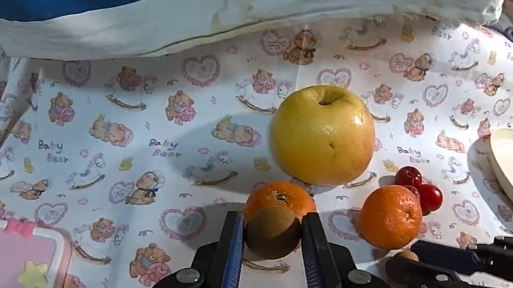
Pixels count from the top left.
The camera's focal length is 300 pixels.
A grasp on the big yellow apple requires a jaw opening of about 8.2 centimeters.
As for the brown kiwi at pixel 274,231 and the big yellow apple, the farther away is the big yellow apple.
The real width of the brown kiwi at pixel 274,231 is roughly 2.3 centimeters.
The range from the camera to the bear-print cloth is 26.6 centimeters.
